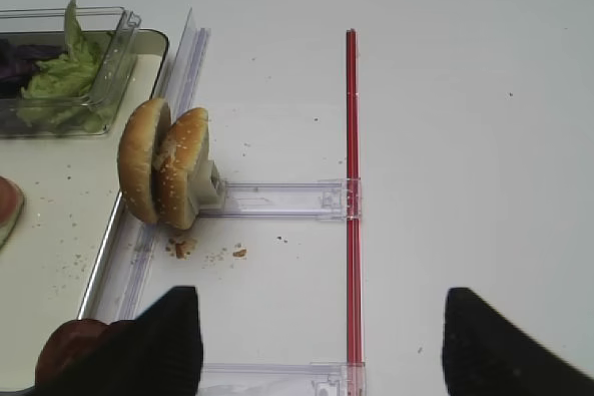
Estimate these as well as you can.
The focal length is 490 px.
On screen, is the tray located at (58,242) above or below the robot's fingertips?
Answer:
above
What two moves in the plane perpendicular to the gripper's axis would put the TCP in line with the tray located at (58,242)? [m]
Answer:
left 0.209 metres / down 0.109 metres
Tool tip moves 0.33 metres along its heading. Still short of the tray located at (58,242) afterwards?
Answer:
no
